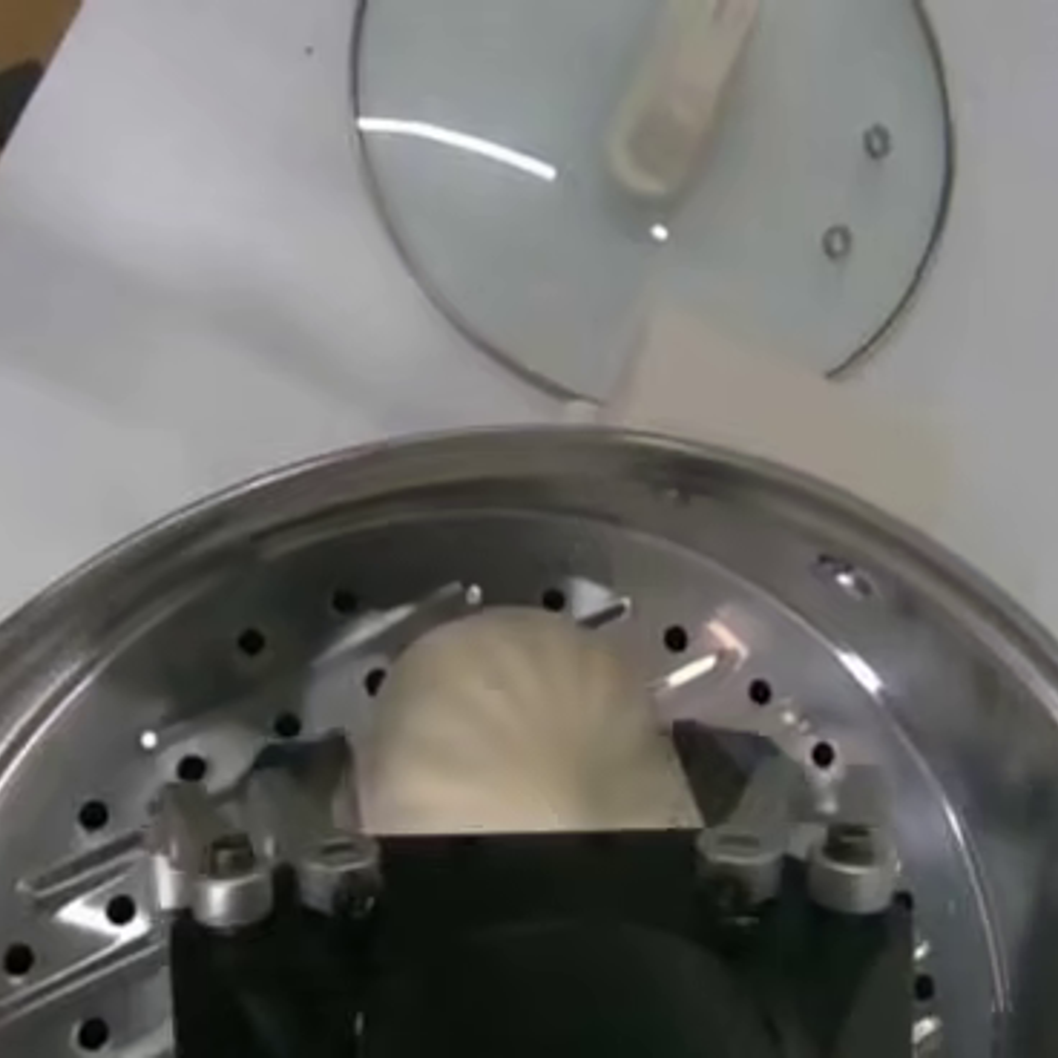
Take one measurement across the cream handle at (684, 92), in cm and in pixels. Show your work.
Real span ≈ 3.8 cm
Edges: (636, 72), (718, 107)
Span in the image = √((718 - 636)² + (107 - 72)²) = 89 px
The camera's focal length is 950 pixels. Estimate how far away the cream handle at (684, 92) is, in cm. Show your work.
Distance from the camera = focal length · real span / span in the image = 950 · 3.8 / 89 = 40.6 cm
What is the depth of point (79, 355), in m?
0.373
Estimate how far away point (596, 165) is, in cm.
42.0
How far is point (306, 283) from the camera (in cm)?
39.2
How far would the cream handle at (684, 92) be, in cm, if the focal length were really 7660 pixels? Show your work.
Distance from the camera = focal length · real span / span in the image = 7660 · 3.8 / 89 = 327.1 cm
